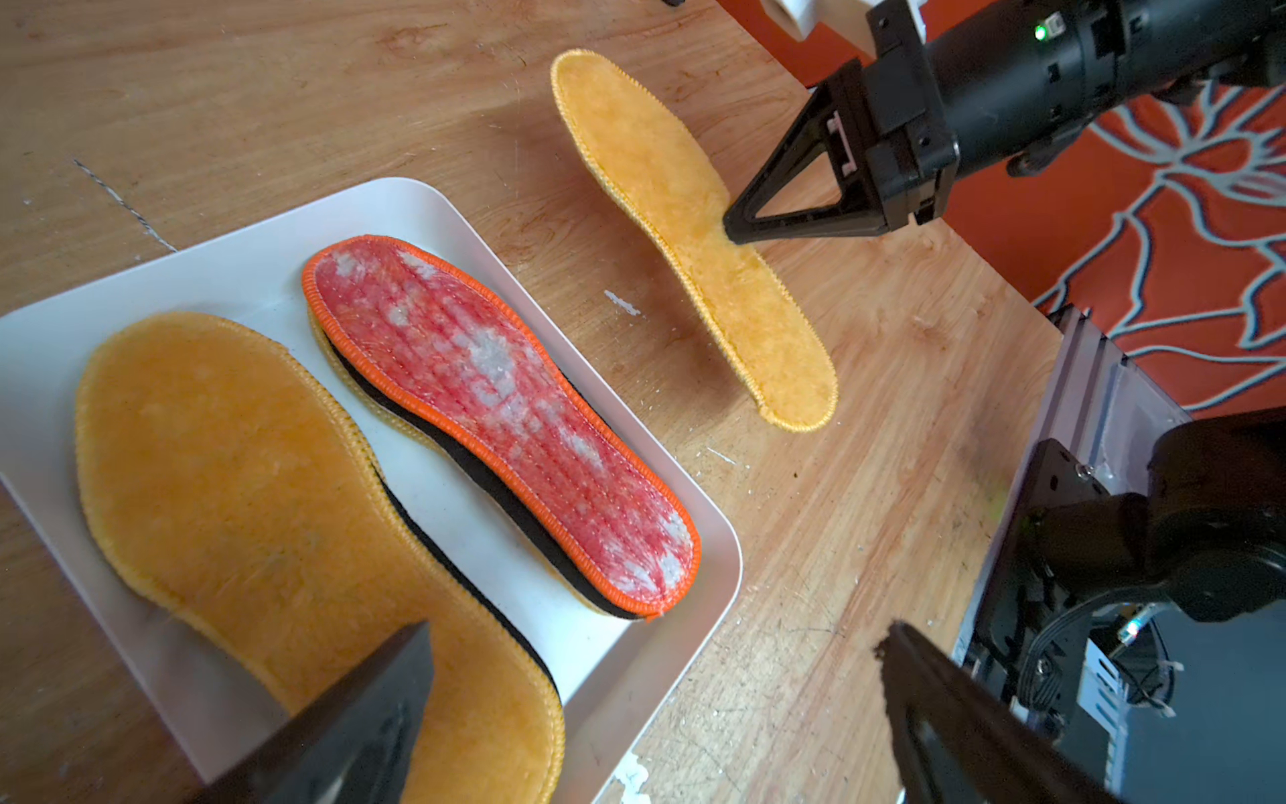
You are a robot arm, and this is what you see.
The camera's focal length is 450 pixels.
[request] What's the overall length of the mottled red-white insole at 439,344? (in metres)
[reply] I make the mottled red-white insole at 439,344 about 0.236m.
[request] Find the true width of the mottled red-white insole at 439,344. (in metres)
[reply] Approximately 0.056m.
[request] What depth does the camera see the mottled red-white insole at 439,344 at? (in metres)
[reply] Maybe 0.223m.
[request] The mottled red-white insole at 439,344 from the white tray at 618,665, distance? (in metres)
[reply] Estimated: 0.169m.
